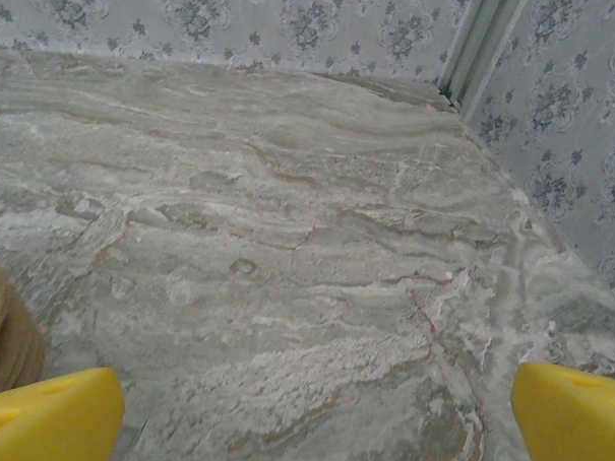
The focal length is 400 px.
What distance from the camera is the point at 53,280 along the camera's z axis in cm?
19.7

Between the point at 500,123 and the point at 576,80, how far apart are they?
0.328 ft

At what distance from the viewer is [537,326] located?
8.82 inches

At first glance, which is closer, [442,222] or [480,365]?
[480,365]

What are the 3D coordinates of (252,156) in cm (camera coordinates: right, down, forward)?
(-4.1, -5.5, 29.9)

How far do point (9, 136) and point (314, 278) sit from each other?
0.758 ft

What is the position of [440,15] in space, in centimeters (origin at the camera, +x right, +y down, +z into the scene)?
(15.2, -24.5, 45.0)

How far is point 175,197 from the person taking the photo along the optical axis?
254mm

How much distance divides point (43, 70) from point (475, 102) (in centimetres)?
46.0

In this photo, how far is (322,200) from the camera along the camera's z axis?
0.902 ft

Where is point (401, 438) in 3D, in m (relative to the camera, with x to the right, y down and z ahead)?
(0.040, 0.090, 0.169)

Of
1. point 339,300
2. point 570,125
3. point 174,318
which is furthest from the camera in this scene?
point 570,125

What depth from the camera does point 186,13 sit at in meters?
0.401

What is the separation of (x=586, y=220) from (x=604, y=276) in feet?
0.170

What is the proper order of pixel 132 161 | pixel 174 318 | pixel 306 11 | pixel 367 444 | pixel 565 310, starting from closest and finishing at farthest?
1. pixel 367 444
2. pixel 174 318
3. pixel 565 310
4. pixel 132 161
5. pixel 306 11

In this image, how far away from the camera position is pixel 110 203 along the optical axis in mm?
241

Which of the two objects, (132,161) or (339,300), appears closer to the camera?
(339,300)

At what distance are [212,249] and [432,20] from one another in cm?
39.1

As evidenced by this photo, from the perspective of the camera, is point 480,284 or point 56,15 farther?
point 56,15

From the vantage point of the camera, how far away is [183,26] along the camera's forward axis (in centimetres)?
40.8

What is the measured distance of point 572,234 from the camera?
36.3 cm

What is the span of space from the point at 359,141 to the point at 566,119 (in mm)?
205

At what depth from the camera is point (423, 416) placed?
6.95 inches
